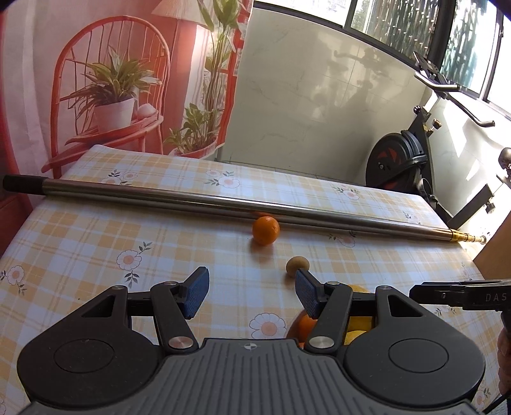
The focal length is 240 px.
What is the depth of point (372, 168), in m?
1.342
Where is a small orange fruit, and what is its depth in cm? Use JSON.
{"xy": [265, 228], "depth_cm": 30.6}
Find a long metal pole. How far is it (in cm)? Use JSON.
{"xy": [224, 206], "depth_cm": 33.6}
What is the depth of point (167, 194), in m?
0.324
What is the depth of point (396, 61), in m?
1.093
